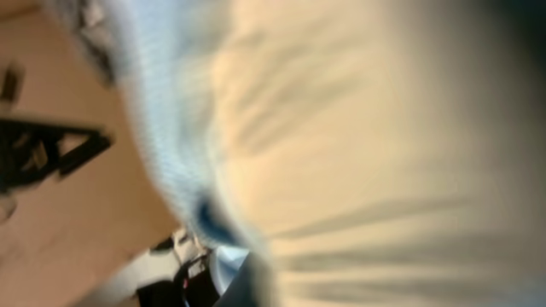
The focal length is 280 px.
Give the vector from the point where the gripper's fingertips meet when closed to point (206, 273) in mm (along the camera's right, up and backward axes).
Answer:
(-108, -171, -374)

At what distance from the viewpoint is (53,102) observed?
0.826 meters

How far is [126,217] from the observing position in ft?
3.030

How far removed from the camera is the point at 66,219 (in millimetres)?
848

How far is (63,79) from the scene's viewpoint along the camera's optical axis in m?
0.834

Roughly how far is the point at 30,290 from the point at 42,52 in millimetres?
711

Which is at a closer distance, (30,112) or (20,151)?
(20,151)

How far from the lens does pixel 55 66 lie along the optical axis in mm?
824

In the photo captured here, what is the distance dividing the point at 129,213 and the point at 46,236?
230 mm

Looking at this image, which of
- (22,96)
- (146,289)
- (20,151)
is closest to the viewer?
(20,151)

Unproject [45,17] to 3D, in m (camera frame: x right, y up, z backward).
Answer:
(-0.665, 0.399, -0.810)

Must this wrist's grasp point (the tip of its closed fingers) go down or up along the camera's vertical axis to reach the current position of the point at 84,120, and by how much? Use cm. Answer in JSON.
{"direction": "up", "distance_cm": 13.4}

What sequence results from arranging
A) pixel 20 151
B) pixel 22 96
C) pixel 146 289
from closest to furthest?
pixel 20 151, pixel 146 289, pixel 22 96

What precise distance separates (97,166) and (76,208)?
14.2cm

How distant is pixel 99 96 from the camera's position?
87.7cm

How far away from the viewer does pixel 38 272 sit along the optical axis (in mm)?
827

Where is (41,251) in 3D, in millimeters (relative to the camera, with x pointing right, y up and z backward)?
(-692, -301, -827)

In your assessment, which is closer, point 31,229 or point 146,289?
point 146,289

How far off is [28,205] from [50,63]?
1.403ft

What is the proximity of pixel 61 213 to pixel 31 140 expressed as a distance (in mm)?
760

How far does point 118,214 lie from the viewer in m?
0.912

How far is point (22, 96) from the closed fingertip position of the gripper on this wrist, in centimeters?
102.1

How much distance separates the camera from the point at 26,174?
0.789ft

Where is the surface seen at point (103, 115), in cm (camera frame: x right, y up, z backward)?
(-53.7, 11.8, -88.4)

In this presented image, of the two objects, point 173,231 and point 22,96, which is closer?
point 22,96

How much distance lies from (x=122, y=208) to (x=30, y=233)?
0.248 metres
